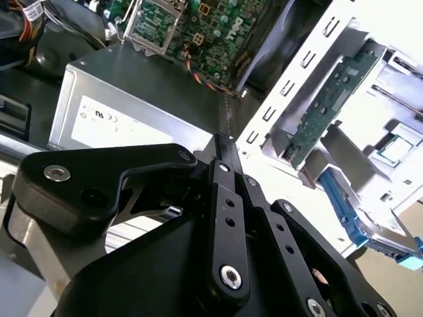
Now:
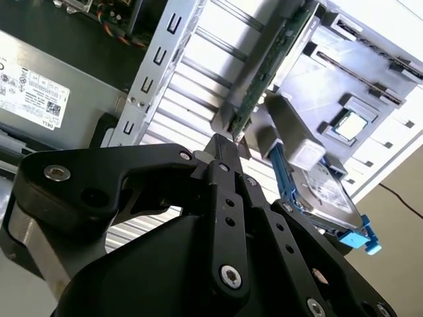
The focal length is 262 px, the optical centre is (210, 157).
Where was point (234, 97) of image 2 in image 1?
[287, 124]
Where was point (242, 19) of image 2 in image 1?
hidden
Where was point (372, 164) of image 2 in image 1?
[411, 182]
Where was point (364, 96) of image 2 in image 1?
[410, 122]
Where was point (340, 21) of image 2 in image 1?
[396, 57]
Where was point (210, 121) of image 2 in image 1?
[261, 145]
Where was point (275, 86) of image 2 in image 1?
[338, 120]
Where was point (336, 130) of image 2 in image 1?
[382, 153]
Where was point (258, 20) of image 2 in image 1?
hidden
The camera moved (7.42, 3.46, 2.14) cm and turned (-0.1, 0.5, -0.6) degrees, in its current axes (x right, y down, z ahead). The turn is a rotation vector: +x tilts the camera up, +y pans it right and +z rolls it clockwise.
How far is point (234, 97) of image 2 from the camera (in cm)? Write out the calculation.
Same point in image 1: (287, 124)
Lens distortion: small
With the camera's turn undone = (287, 124) rotated by (0.1, -0.5, 0.6) degrees = (285, 124)
Shift in x = 285 − 234 = 51 px
Pixels from centre = 285 − 210 = 75 px
Depth = (focal length × move right − pixels from centre × move ahead) / shift = (262 × 7.42 − 75 × 2.14) / 51 = (1944.04 − 160.5) / 51 = 1783.54 / 51 = 35.0 cm
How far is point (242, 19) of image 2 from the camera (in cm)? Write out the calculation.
Same point in image 1: hidden, so can't triangulate
Estimated depth ≈ 30.9 cm
